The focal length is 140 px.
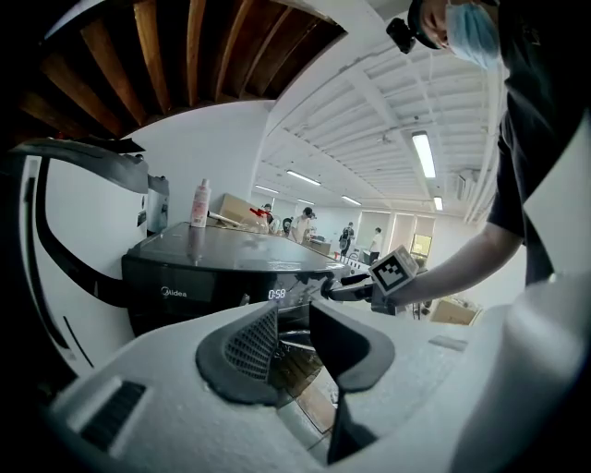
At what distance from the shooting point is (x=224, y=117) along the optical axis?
1.20 m

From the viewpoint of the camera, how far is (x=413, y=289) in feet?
0.73

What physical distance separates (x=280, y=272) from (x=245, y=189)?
159.0 cm

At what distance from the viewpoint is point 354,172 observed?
10.891 feet

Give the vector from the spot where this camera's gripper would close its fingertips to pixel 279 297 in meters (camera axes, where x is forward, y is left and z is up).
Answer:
(0.186, 0.047, -0.087)

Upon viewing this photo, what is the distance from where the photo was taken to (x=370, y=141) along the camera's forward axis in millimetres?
1991

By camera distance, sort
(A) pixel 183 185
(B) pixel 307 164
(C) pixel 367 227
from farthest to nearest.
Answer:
(C) pixel 367 227, (B) pixel 307 164, (A) pixel 183 185

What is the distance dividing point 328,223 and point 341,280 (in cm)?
508.4

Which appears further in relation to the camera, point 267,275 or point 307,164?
point 307,164

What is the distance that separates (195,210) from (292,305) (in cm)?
56.5

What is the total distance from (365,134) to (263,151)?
2.43 metres

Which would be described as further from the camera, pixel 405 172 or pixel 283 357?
pixel 405 172

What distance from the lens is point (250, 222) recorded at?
1.07 metres

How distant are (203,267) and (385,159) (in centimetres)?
329.9

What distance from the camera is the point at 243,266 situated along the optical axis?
0.27 metres

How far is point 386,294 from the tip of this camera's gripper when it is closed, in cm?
21.8

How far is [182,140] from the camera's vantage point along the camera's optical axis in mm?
1023

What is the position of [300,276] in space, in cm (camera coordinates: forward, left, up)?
(32.5, -0.9, -10.1)

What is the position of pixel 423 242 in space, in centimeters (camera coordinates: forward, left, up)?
(364.2, -414.3, -26.1)

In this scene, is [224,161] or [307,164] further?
[307,164]

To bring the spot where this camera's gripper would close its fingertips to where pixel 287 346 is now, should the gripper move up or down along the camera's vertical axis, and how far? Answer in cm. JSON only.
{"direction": "down", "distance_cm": 21.4}

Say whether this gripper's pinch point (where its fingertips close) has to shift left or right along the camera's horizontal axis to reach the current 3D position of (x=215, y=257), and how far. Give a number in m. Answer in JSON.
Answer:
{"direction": "left", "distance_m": 0.183}

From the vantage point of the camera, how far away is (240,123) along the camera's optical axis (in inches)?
52.42

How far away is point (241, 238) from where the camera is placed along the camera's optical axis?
553 mm

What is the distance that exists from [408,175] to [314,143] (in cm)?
228.6

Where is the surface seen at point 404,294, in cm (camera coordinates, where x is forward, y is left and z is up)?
(22.9, -22.0, -12.2)

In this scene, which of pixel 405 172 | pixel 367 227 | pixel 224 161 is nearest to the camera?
pixel 224 161
